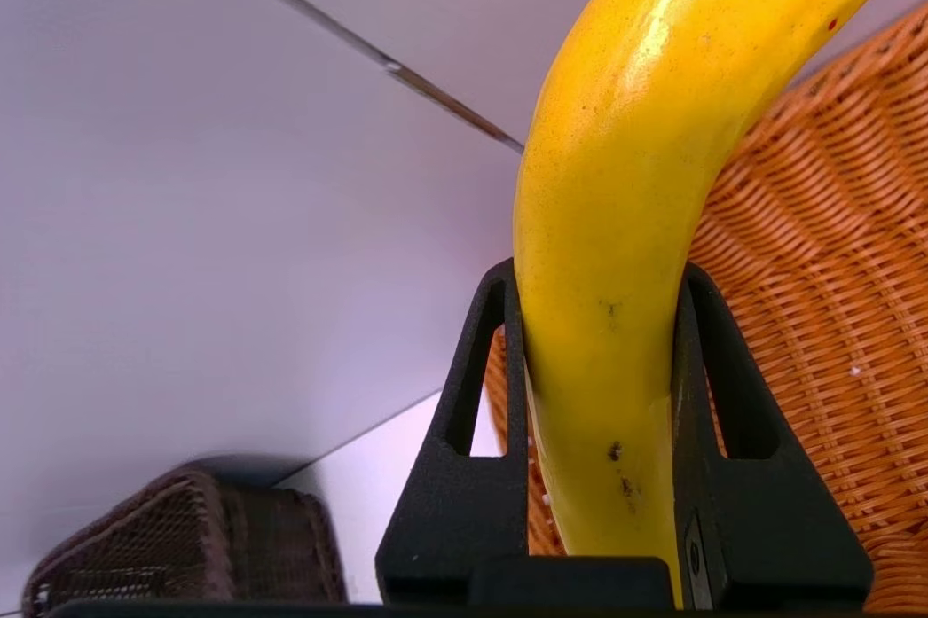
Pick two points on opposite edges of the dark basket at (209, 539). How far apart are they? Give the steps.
Actual size ≈ 21.5 cm
Edge pixels: (59, 545), (332, 531)
Apparent size = √((332 − 59)² + (545 − 531)²) = 273 px
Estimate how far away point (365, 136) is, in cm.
18.4
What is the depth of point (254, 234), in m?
0.209
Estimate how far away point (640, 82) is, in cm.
8.1
